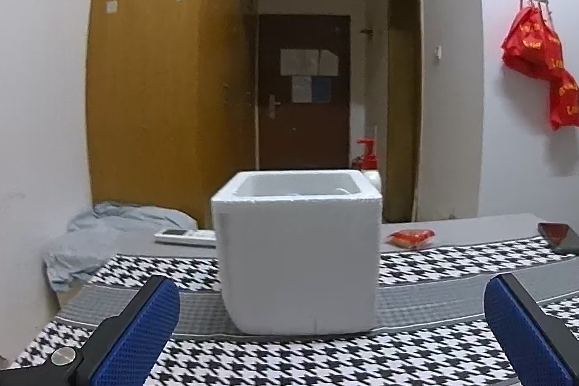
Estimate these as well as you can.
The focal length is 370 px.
Determine the physical width of the white foam box seen at column 296, row 234. Roughly is fine.
17 cm
Now determine: the white foam box seen at column 296, row 234 or the small red-orange packet seen at column 412, row 237, which is farther from the camera?
The small red-orange packet
